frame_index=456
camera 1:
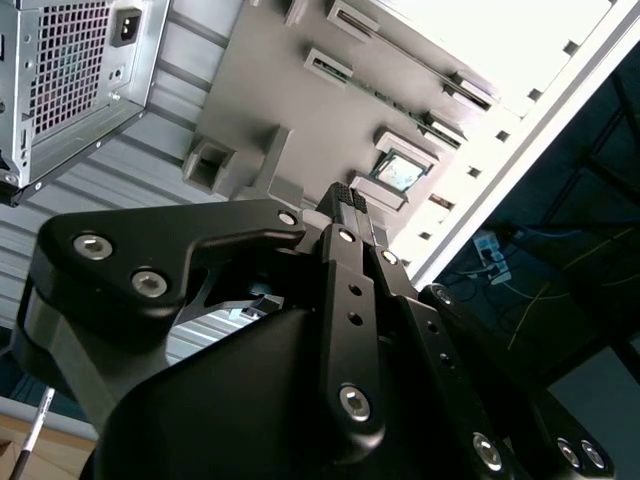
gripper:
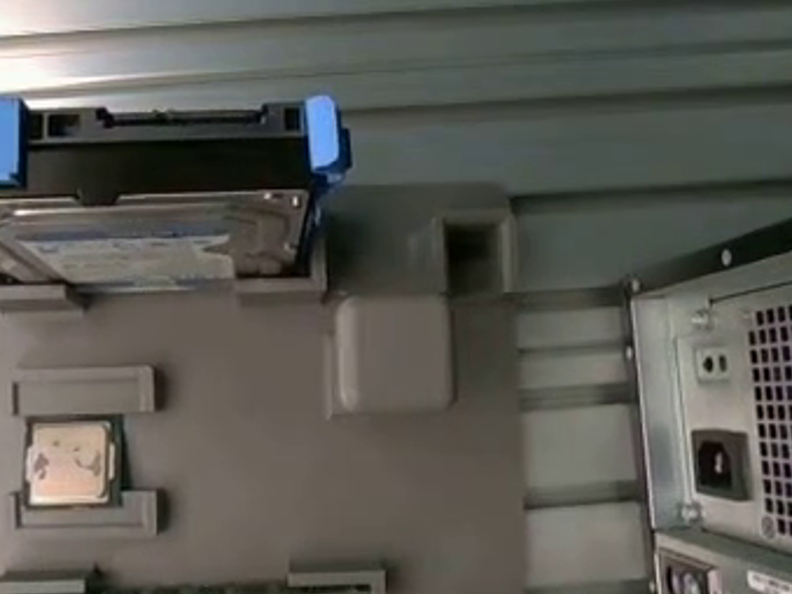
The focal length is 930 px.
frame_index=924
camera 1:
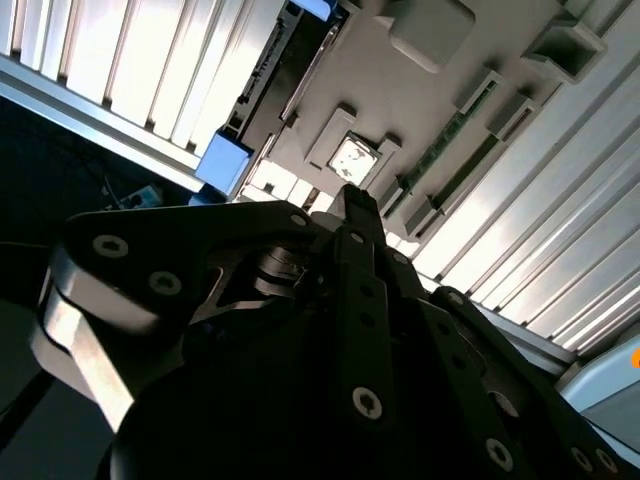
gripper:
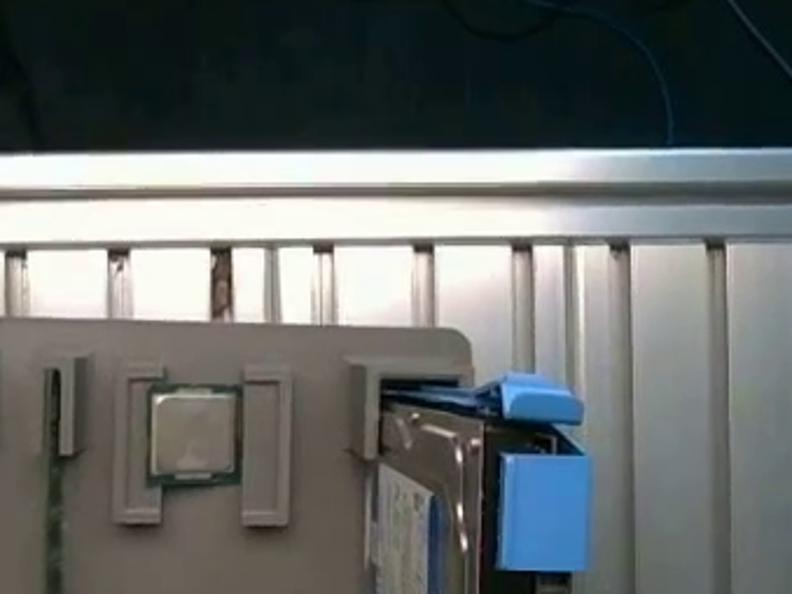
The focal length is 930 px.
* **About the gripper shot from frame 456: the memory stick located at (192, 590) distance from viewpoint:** 35.3 centimeters
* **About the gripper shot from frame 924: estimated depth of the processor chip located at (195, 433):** 34.6 centimeters
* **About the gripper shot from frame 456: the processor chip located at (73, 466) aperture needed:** 3.5 centimeters
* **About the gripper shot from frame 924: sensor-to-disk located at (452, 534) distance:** 22.6 centimeters
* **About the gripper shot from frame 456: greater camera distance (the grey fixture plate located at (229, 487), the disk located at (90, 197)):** the grey fixture plate
